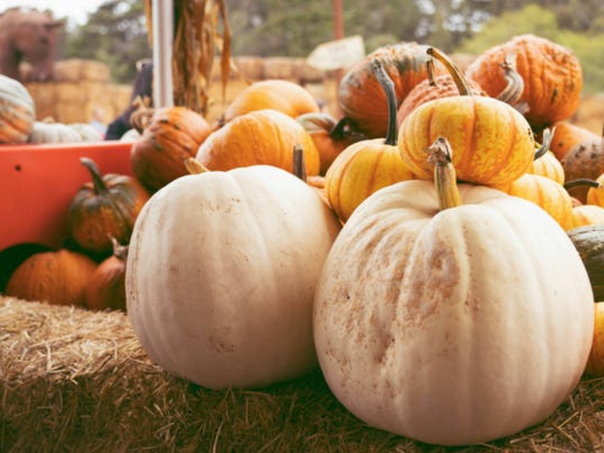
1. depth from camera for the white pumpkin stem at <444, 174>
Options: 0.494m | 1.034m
1.034m
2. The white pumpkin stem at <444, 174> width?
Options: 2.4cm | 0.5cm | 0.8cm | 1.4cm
2.4cm
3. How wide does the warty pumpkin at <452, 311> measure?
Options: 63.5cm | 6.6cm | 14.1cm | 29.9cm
29.9cm
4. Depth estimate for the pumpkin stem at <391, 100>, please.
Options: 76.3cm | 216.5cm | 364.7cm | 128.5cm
128.5cm
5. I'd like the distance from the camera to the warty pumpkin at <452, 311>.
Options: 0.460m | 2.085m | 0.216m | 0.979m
0.979m
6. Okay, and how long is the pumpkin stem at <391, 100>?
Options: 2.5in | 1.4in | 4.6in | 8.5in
4.6in
